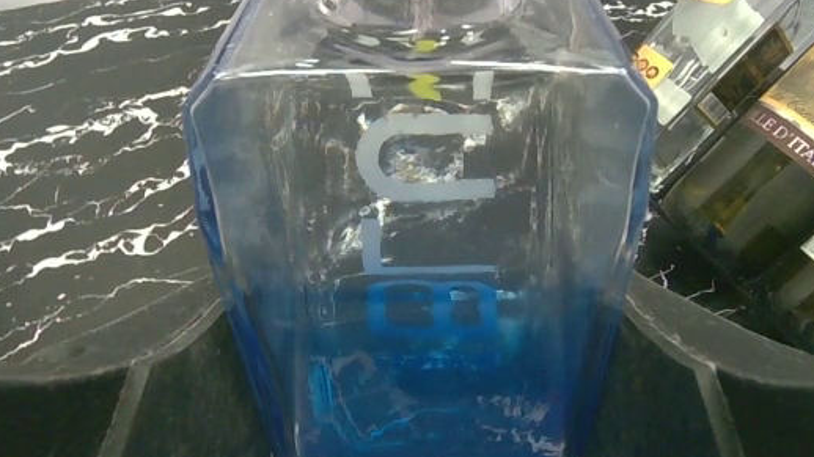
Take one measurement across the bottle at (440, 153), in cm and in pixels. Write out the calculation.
Physical size ≈ 6.0 cm
Opposite edges: (189, 153), (648, 153)
Size in the image = 648 - 189 = 459 px
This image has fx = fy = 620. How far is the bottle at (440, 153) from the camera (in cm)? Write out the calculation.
Distance from the camera = focal length × physical size / size in the image = 620 × 6.0 / 459 = 8.1 cm
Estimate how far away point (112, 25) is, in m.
0.614
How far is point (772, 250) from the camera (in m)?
0.353
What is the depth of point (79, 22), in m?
0.618
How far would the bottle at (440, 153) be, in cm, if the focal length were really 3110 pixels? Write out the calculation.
Distance from the camera = focal length × physical size / size in the image = 3110 × 6.0 / 459 = 40.7 cm
